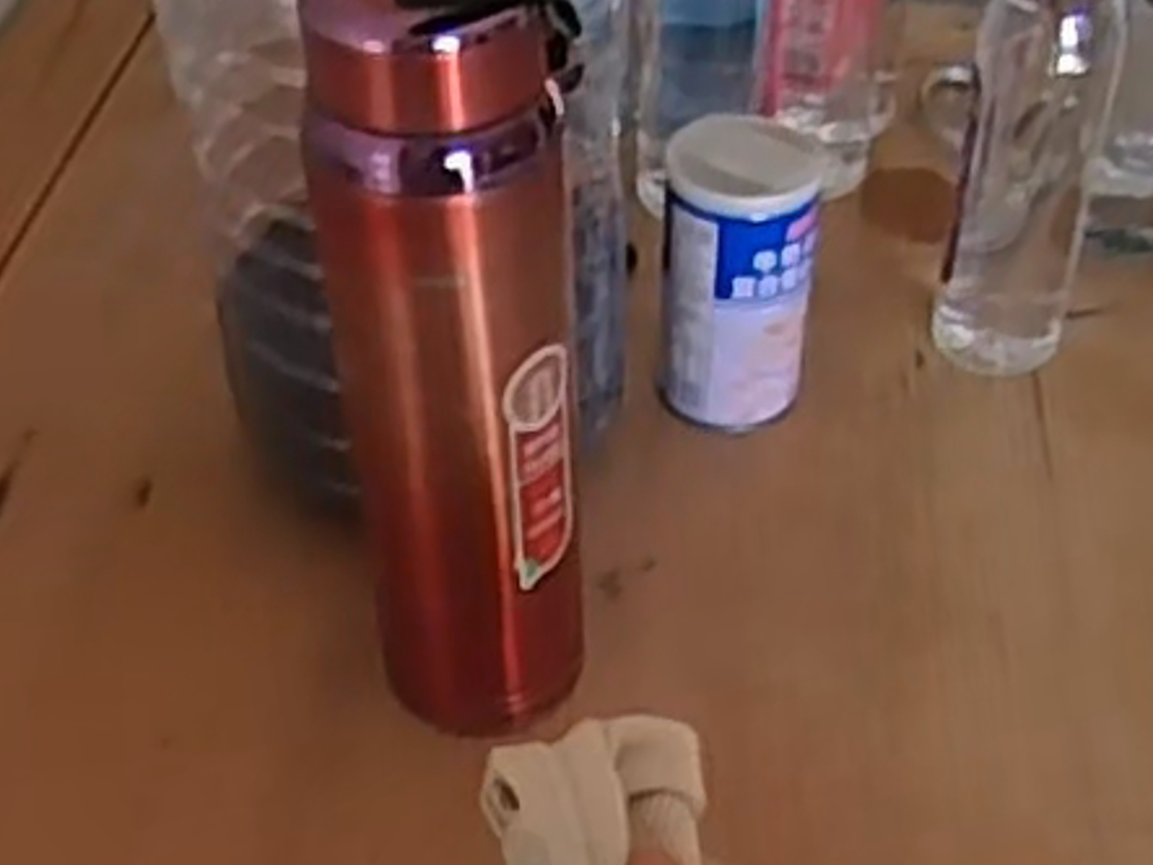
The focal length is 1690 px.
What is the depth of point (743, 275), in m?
0.716
